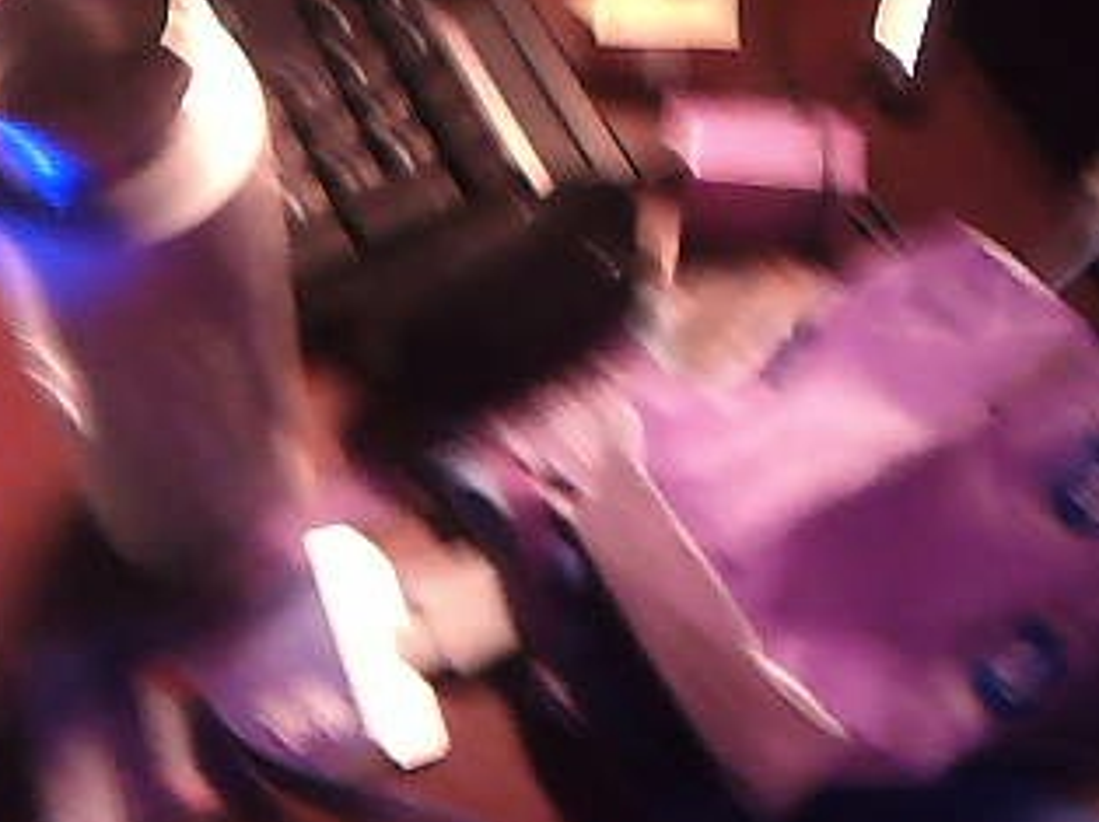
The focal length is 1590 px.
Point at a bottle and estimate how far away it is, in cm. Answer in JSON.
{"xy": [113, 159], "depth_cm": 31.0}
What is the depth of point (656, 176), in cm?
51.9
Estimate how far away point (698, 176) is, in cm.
50.1
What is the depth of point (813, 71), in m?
0.569
